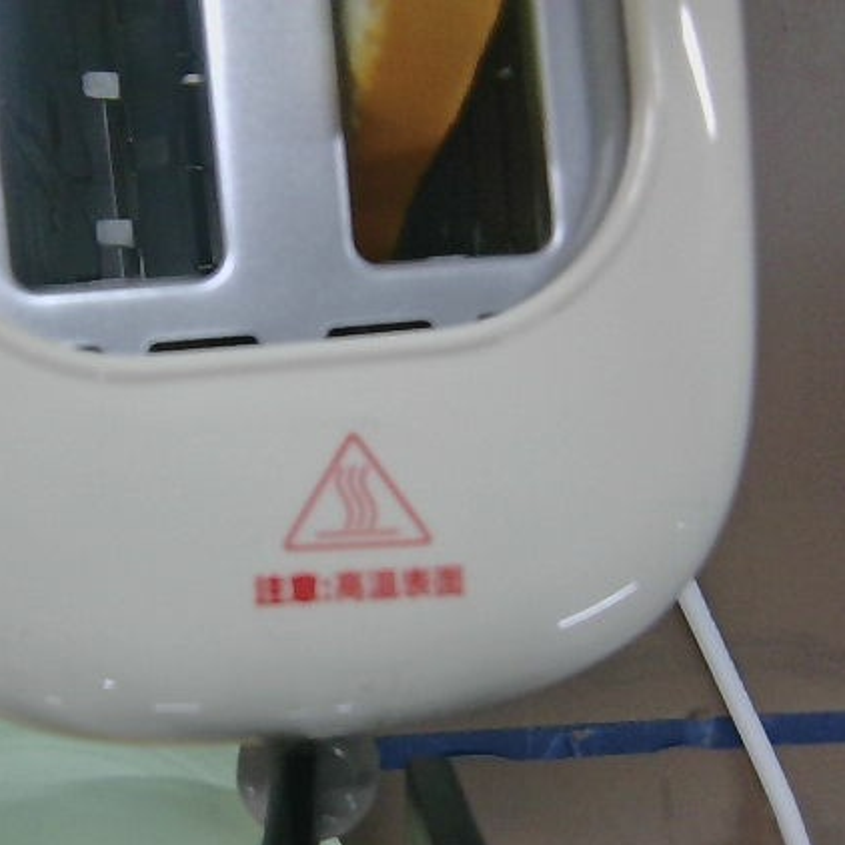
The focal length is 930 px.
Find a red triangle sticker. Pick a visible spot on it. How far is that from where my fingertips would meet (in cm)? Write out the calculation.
Where the fingertips would meet: pixel (358, 822), depth ≈ 16.0 cm
Red triangle sticker: pixel (357, 509), depth ≈ 11.1 cm
Forward = object depth - fingertip depth = 11.1 - 16.0 = -4.9 cm
Right of the fingertips ≈ -0.3 cm
Down from the fingertips ≈ -5.6 cm
Distance = sqrt(forward^2 + right^2 + down^2) = sqrt((-4.9)^2 + (-0.3)^2 + (-5.6)^2) = 7.4 cm
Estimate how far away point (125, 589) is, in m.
0.110
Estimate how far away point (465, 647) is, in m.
0.114
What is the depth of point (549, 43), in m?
0.117
